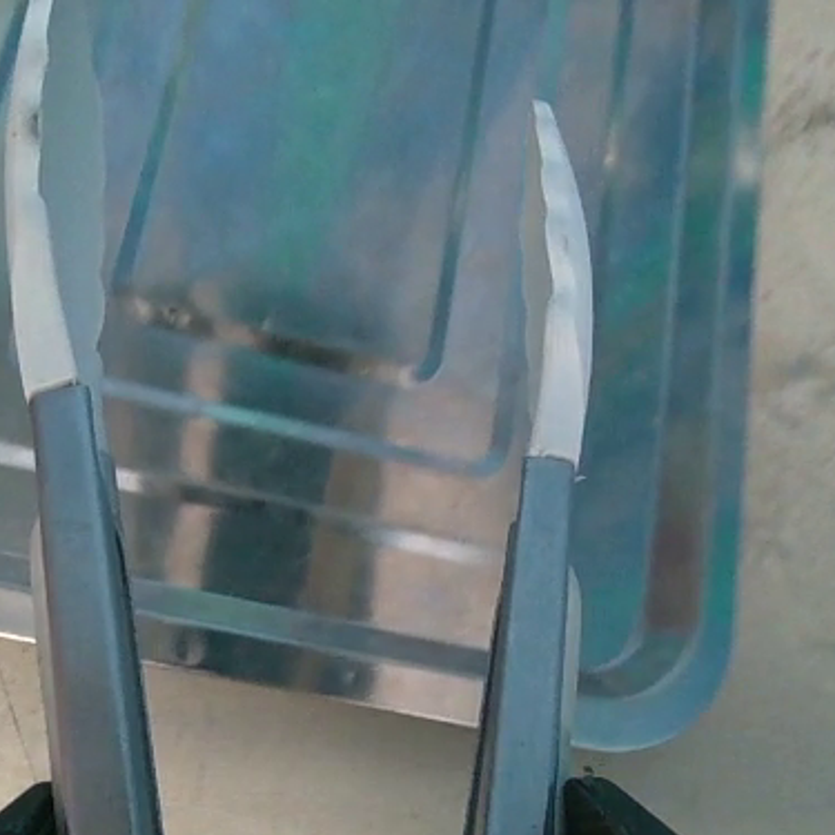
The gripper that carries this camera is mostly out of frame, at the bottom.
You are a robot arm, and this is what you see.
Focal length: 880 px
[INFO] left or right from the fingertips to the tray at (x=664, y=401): right
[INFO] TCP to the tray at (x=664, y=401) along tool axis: 6.5 inches
